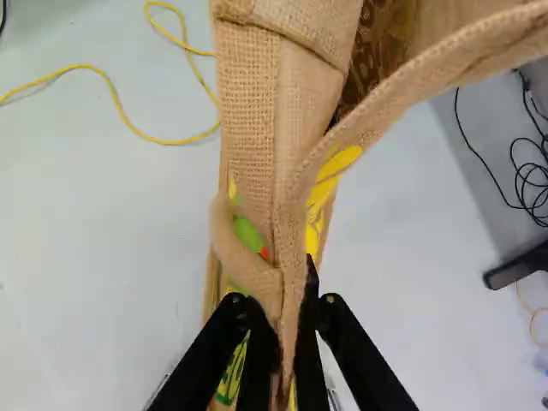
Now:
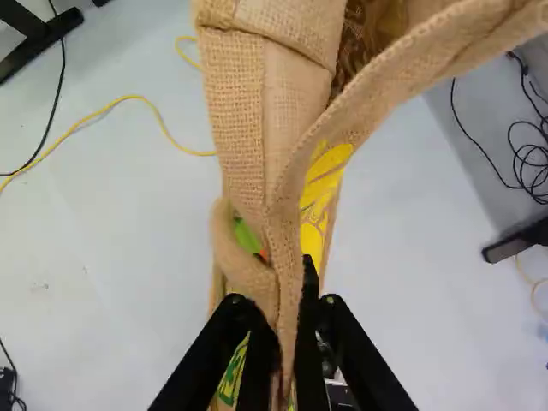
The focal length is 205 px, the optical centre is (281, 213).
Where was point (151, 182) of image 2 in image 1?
[97, 174]
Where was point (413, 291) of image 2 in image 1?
[410, 320]
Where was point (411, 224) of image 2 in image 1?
[410, 242]
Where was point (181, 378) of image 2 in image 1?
on the gripper
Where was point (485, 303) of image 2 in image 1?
[484, 333]
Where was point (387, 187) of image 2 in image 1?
[385, 198]
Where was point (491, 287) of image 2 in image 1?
[491, 315]
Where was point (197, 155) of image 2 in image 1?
[160, 144]
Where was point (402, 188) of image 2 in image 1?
[401, 201]
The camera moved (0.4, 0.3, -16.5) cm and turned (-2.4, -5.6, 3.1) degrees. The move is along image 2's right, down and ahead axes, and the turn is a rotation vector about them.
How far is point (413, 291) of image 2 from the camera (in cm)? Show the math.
In image 1: (410, 320)
Lens distortion: small
Without the rotation = (410, 320) rotated by (2.4, 5.6, -3.1) degrees = (443, 308)
Disparity in x = 443 − 413 = 30 px
Pixels from centre = 443 − 281 = 162 px
Depth = (focal length × move right − pixels from centre × move ahead) / disparity = (205 × 0.4 − 162 × (-16.5)) / 30 = (82 − (-2673)) / 30 = 2755 / 30 = 91.8 cm
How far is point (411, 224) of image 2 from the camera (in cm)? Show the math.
In image 1: (410, 242)
Lens distortion: small
Without the rotation = (410, 242) rotated by (2.4, 5.6, -3.1) degrees = (440, 227)
Disparity in x = 440 − 411 = 29 px
Pixels from centre = 440 − 281 = 159 px
Depth = (focal length × move right − pixels from centre × move ahead) / disparity = (205 × 0.4 − 159 × (-16.5)) / 29 = (82 − (-2623.5)) / 29 = 2705.5 / 29 = 93.3 cm
